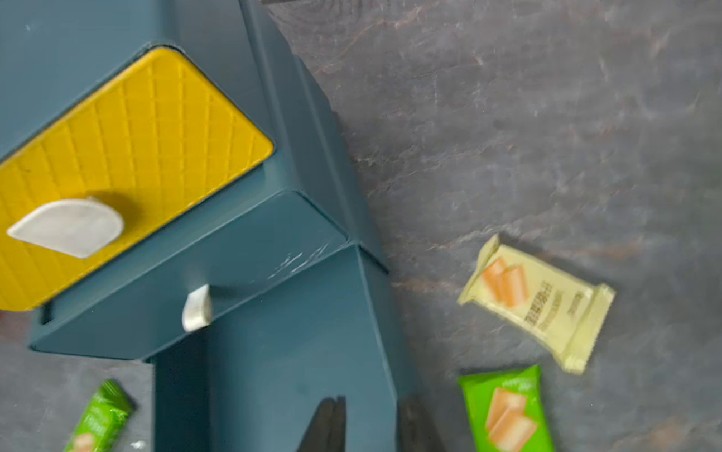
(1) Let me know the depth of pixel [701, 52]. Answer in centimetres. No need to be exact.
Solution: 27 centimetres
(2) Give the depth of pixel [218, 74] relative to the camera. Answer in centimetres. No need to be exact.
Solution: 16 centimetres
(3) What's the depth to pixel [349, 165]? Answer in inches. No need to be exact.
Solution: 13 inches
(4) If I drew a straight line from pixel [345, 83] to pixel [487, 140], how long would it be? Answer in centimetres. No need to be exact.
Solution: 18 centimetres
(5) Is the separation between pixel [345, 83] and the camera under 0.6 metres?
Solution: Yep
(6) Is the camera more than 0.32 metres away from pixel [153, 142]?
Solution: Nope
